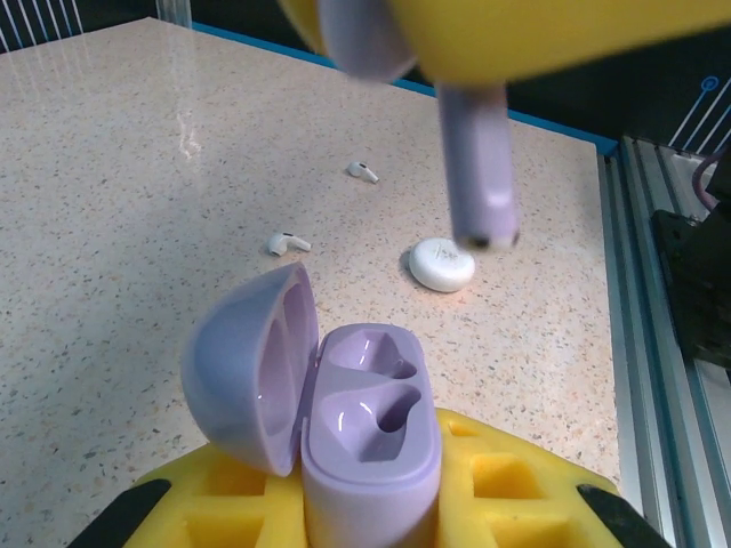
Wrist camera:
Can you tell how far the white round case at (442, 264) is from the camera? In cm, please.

32.1 centimeters

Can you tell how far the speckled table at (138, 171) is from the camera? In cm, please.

38.6 centimeters

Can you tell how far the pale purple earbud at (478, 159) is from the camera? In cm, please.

4.3 centimeters

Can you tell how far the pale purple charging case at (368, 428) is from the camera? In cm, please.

7.0 centimeters

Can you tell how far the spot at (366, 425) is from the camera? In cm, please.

7.0 centimeters

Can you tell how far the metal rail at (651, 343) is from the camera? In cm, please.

32.8 centimeters

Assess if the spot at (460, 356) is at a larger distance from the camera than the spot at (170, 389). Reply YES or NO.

YES

